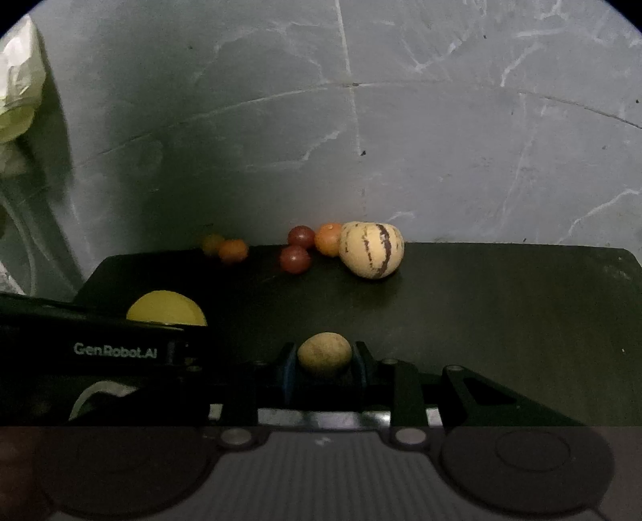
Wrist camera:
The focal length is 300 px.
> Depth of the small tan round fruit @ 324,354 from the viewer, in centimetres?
13.8 cm
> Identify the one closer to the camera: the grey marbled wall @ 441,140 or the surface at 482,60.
the surface at 482,60
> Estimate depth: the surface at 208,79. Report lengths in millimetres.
180 mm
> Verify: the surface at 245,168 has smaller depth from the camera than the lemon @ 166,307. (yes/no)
no
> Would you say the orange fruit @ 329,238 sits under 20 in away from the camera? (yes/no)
yes
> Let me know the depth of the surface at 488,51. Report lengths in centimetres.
13.4 cm
